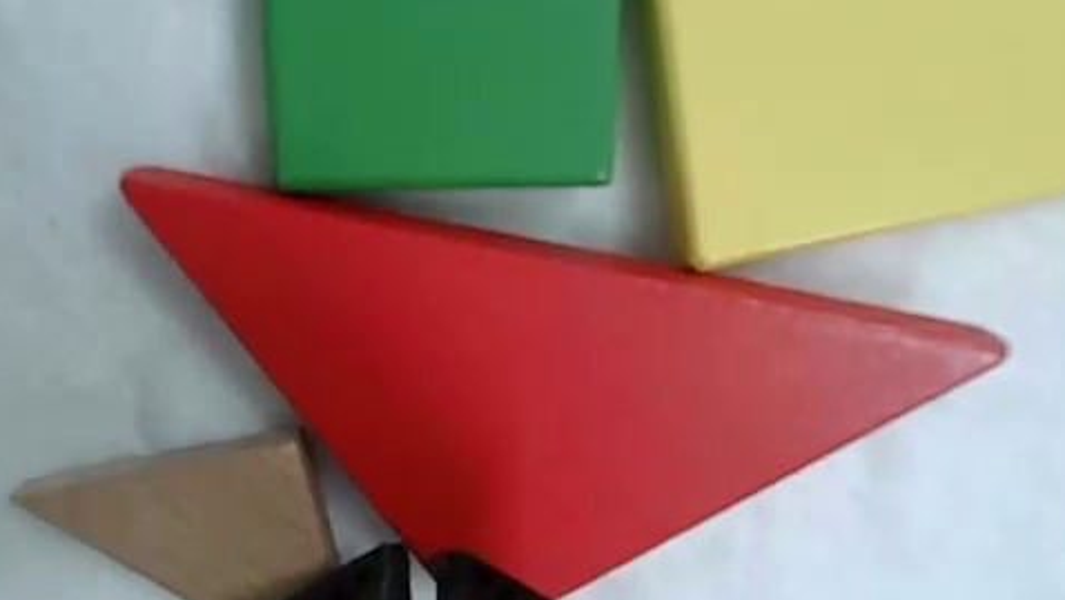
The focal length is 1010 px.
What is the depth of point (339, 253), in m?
0.104
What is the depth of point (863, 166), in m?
0.097
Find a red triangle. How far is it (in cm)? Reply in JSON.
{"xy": [544, 402], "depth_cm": 10.9}
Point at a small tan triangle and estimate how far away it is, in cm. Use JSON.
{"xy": [199, 516], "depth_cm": 12.0}
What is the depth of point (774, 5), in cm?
9.2
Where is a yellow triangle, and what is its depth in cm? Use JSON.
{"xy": [856, 68], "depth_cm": 9.5}
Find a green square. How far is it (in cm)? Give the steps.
Location: (435, 45)
Opposite edges: (266, 57), (618, 57)
Apparent size = 618 − 266 = 352 px
True size ≈ 3.3 cm
Distance = focal length × true size ÷ apparent size = 1010 × 3.3 ÷ 352 = 9.5 cm
